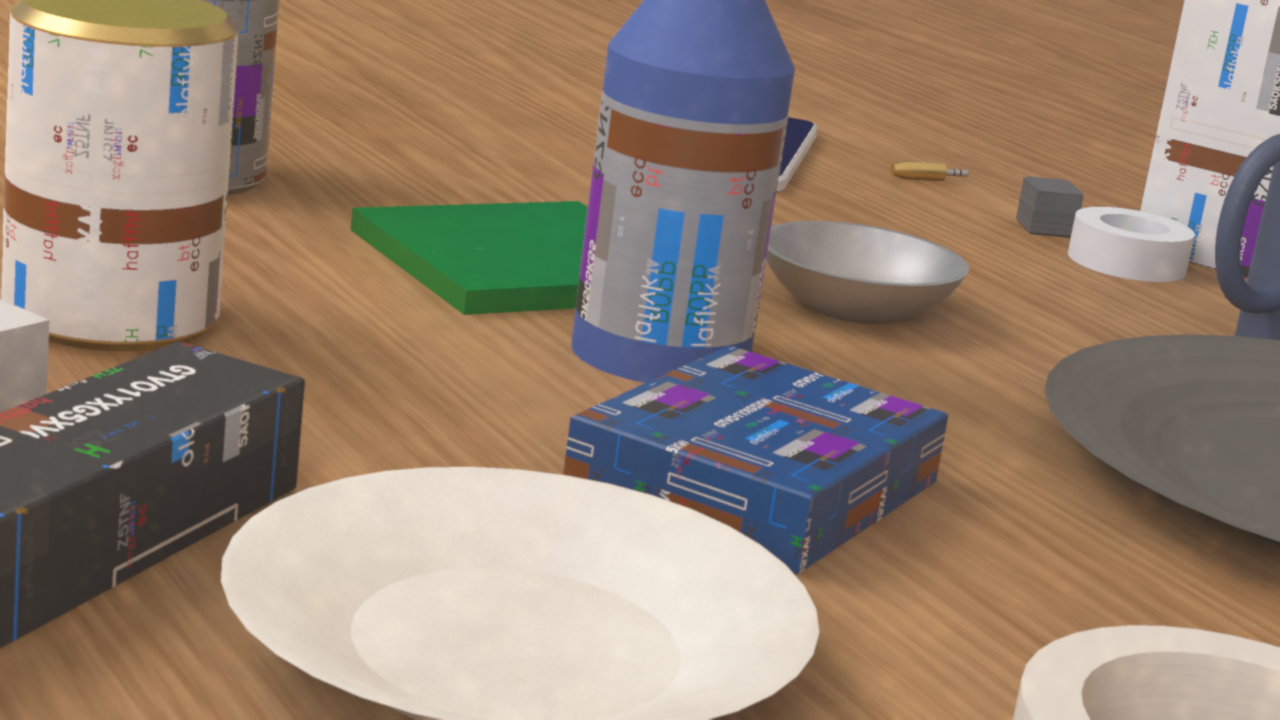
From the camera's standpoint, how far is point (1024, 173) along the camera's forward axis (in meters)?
1.150

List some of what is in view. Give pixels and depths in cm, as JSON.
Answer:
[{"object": "plate", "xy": [518, 598], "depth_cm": 58.0}]

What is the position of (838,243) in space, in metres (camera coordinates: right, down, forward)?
(0.083, -0.049, 0.910)

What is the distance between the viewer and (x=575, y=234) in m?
0.896

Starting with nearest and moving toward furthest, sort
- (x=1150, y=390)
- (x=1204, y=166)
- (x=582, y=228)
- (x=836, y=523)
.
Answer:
(x=836, y=523) → (x=1150, y=390) → (x=582, y=228) → (x=1204, y=166)

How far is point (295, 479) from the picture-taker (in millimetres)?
637

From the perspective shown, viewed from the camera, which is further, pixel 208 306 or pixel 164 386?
pixel 208 306

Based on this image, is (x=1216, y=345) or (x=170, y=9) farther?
(x=1216, y=345)

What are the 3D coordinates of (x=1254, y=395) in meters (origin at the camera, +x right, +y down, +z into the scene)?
(0.230, 0.013, 0.814)

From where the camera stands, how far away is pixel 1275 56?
3.202 feet

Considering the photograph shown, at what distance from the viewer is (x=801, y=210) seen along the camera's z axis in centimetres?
101.8

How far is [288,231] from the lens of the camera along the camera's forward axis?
882mm

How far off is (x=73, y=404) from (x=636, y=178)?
0.764 ft

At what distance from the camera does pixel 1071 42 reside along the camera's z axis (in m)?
1.565

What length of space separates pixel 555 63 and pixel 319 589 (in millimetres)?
744

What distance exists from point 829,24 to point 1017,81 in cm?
16.6

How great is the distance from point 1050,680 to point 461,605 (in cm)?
15.4

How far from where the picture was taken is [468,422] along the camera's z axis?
0.708 meters
